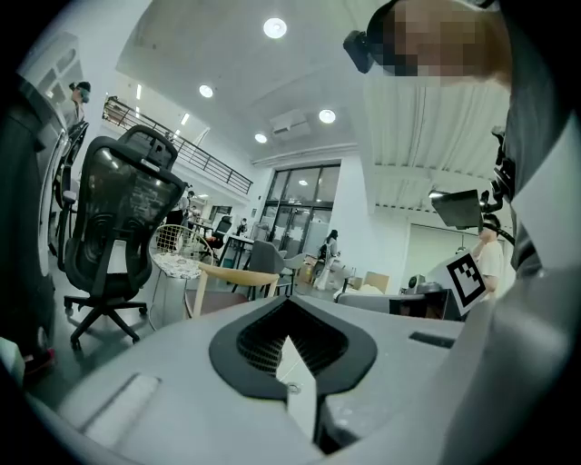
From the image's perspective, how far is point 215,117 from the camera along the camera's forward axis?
13.151 feet

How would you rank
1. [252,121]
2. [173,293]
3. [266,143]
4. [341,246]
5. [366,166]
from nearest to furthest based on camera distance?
[173,293], [366,166], [341,246], [252,121], [266,143]

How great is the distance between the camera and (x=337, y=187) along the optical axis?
4.30 meters

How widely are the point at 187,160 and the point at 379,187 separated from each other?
19.924 feet

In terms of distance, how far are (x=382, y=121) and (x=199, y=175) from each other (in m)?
5.56

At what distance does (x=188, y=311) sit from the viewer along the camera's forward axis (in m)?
0.49

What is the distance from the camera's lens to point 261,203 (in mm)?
6022

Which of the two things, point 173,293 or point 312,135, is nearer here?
point 173,293

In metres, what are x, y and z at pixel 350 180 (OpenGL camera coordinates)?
(1.999, 1.633, -4.116)

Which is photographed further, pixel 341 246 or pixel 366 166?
pixel 341 246

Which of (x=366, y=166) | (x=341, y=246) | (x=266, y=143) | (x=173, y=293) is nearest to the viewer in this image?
(x=173, y=293)

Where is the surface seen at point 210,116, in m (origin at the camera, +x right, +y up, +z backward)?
(-3.053, 4.370, -3.922)

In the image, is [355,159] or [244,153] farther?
[244,153]

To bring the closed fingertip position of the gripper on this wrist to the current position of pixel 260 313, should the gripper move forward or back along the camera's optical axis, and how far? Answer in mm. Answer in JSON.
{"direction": "back", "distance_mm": 37}

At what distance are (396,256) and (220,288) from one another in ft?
13.16

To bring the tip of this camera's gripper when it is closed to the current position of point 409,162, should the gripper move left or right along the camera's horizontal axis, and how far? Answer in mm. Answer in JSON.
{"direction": "right", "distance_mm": 1927}

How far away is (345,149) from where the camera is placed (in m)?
4.30

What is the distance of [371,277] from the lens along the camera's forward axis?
3.20m

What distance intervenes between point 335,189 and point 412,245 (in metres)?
3.03

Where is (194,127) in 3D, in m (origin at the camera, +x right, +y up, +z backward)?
(-3.580, 3.880, -3.827)

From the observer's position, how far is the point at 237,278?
478 millimetres

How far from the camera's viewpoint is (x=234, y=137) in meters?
5.12

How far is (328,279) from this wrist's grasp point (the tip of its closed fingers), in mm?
3630

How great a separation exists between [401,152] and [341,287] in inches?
126.58

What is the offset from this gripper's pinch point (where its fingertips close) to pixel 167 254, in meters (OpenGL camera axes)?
(-0.987, -0.144, -0.766)

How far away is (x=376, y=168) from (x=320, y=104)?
3066mm

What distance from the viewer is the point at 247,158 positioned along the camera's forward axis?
6023mm
